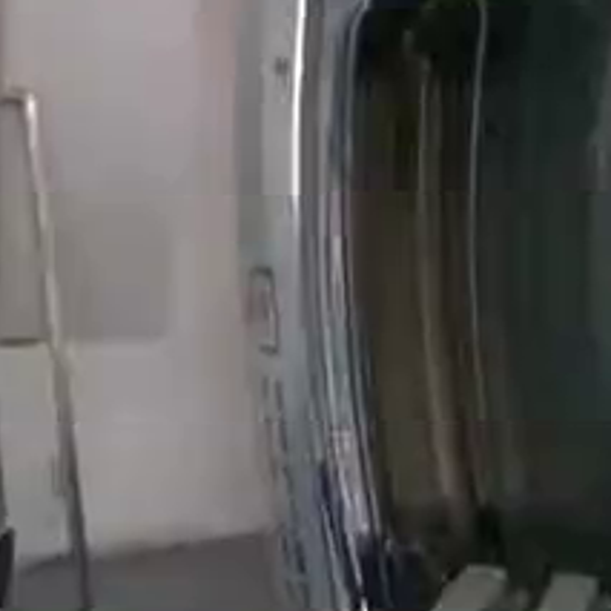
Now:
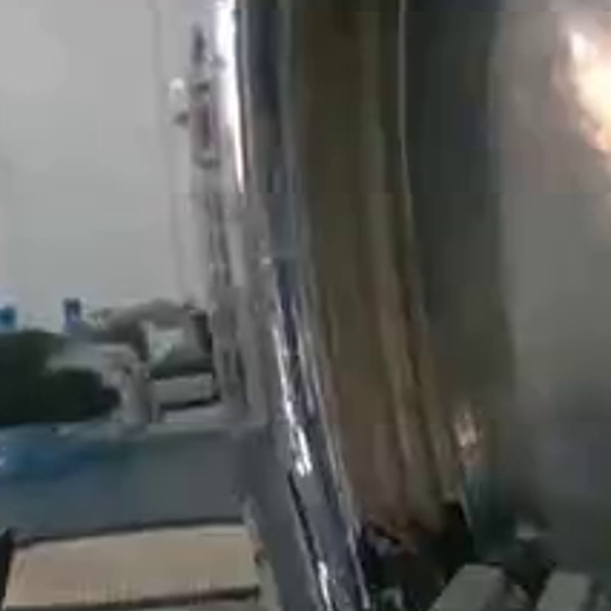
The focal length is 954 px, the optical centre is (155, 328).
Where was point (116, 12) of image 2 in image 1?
out of view
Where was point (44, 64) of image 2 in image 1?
out of view
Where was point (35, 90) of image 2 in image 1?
out of view
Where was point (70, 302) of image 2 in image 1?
out of view
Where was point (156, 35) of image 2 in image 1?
out of view
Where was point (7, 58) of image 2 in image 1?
out of view
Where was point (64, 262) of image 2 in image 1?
out of view
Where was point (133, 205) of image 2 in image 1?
out of view
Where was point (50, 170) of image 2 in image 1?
out of view
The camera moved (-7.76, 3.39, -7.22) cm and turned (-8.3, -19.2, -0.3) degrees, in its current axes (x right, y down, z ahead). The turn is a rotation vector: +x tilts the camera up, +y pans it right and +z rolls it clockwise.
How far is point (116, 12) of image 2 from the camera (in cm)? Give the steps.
Match in image 1: out of view, so can't triangulate
Depth by eye ≈ 381.9 cm
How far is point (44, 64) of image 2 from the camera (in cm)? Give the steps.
Match in image 1: out of view, so can't triangulate
Depth by eye ≈ 382.2 cm
